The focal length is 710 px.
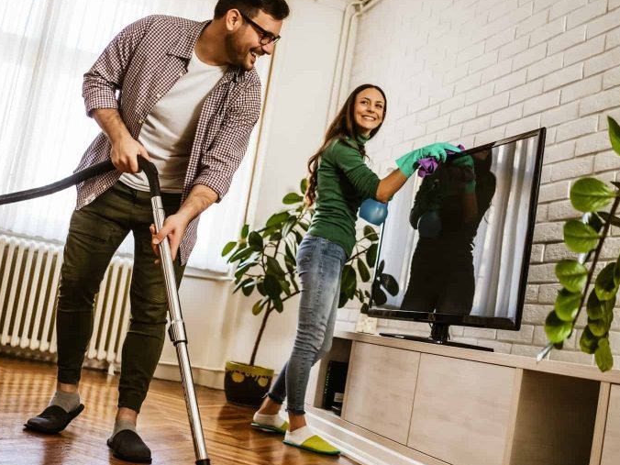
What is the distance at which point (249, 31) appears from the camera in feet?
6.72

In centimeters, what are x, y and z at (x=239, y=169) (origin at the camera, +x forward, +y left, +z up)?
(475, 47, 42)

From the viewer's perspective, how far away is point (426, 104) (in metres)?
3.83

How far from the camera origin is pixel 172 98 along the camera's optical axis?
2130 mm

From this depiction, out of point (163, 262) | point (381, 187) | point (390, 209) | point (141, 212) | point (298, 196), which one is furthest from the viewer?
point (298, 196)

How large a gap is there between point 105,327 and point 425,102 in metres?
2.32

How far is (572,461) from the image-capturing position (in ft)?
6.91

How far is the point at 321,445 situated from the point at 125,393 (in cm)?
92

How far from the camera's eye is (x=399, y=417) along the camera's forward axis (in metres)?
2.57

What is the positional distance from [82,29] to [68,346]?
2943 mm

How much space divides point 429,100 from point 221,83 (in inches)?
74.8

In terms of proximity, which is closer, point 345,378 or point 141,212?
point 141,212

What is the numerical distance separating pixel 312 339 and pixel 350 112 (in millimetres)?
932

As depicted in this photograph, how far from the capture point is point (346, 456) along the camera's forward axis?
279cm

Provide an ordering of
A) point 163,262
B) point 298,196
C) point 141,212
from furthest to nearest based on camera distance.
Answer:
point 298,196
point 141,212
point 163,262

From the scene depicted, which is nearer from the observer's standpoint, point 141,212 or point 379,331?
point 141,212

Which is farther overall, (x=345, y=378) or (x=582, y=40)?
(x=345, y=378)

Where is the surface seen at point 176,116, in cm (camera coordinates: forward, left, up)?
(214, 40, 35)

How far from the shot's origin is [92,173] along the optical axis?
2023 mm

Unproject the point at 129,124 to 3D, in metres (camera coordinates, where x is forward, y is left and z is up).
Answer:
(2.13, 0.54, 0.33)

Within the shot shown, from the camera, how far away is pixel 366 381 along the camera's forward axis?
2870 millimetres

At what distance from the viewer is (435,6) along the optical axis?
3992mm

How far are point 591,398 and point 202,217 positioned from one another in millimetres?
2995
